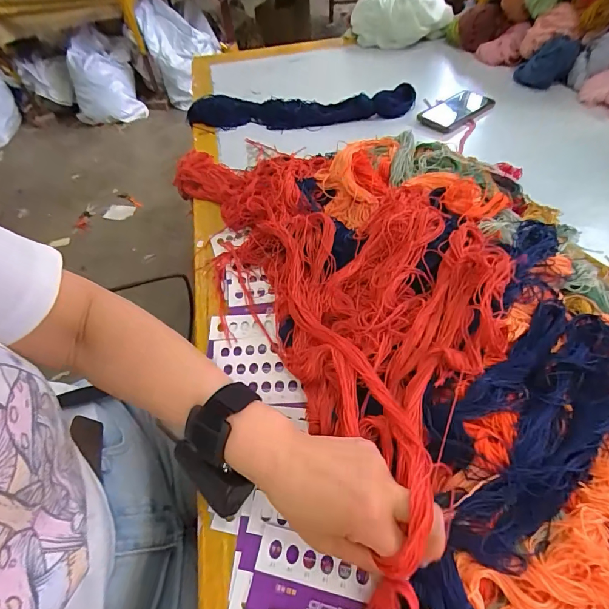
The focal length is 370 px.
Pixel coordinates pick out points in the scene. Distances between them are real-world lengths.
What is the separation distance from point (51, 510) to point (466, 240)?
0.401m

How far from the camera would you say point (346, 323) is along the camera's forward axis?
378mm

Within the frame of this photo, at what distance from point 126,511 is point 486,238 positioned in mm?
446

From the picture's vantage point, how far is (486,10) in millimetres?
890

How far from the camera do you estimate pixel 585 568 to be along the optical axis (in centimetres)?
24.0

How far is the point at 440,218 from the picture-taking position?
15.00 inches

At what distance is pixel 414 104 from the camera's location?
0.731 m

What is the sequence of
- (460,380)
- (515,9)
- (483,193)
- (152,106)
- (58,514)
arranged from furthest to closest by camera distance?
(152,106), (515,9), (483,193), (460,380), (58,514)

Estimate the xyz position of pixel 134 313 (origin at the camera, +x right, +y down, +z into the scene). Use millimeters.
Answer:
(-141, 7, 307)

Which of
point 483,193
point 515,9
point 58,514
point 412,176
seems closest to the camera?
point 58,514

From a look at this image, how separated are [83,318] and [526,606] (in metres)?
0.373

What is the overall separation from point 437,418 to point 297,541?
0.479 feet

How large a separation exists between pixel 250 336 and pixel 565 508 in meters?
0.309

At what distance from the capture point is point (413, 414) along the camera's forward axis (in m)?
0.300

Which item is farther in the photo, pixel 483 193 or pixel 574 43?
pixel 574 43

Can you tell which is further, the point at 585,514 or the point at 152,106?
the point at 152,106

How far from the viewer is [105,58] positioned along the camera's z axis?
2.254 m

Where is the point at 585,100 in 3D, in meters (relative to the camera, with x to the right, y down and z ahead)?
(0.546, -0.396, 0.715)

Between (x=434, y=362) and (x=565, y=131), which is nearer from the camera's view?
(x=434, y=362)

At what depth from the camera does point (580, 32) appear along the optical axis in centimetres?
75.2

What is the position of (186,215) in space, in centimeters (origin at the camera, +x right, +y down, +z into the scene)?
(-52.9, -39.8, 165.1)

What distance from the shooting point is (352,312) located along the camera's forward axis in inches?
14.91
